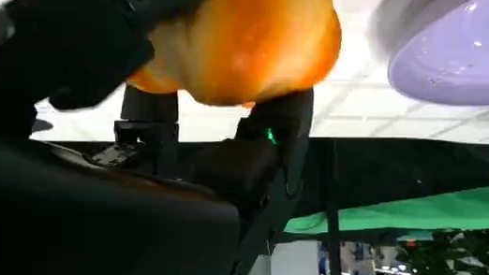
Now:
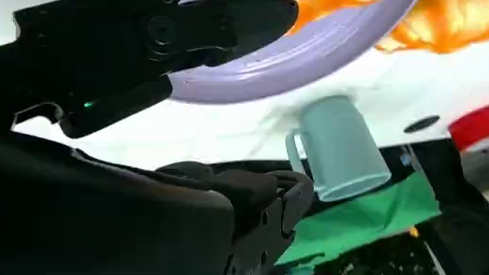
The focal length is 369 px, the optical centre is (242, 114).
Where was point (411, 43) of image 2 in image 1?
out of view
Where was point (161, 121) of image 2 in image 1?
[375, 102]
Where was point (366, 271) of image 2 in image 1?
[479, 245]
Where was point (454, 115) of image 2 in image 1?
out of view
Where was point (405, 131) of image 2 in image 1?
out of view
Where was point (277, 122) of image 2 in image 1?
[485, 112]
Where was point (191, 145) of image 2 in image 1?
[385, 122]
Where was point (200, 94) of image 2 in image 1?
[446, 95]
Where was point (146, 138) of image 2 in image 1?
[350, 113]
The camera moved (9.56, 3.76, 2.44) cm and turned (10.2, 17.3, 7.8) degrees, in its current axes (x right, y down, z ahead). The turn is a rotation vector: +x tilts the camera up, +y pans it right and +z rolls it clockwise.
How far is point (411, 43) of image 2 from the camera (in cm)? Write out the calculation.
Match in image 1: out of view, so can't triangulate
Estimated depth ≈ 28.1 cm
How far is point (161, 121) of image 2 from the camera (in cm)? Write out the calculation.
Match in image 1: (375, 102)
Lens distortion: small
With the camera's turn undone = (375, 102) rotated by (-10.2, -17.3, -7.8) degrees = (260, 157)
Shift in x = 260 - 161 = 99 px
Pixels from centre = 260 - 242 = 18 px
Depth = (focal length * move right - pixels from centre * move ahead) / shift = (369 * 9.56 - 18 * 2.44) / 99 = (3527.64 - 43.92) / 99 = 3483.72 / 99 = 35.2 cm
